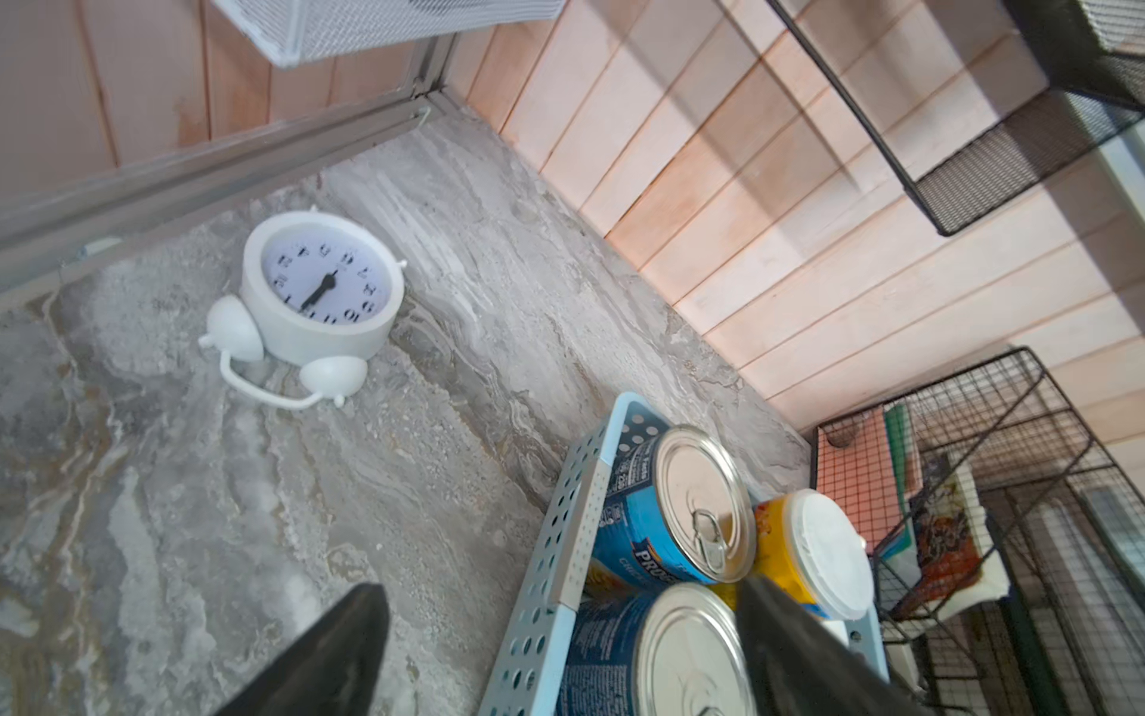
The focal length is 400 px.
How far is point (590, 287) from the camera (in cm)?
45.4
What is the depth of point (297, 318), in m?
0.219
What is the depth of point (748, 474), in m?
0.469
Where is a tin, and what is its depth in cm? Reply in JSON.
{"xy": [653, 652], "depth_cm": 18.0}
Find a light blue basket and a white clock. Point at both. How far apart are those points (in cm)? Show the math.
Light blue basket: at (522, 687), depth ~ 19.1 cm
White clock: at (316, 304), depth ~ 23.9 cm
Difference across the image ~ 21.9 cm
Depth difference = 23.9 - 19.1 = 4.8 cm
Distance = sqrt(difference across the image**2 + depth difference**2) = sqrt(21.9**2 + 4.8**2) = 22.4 cm
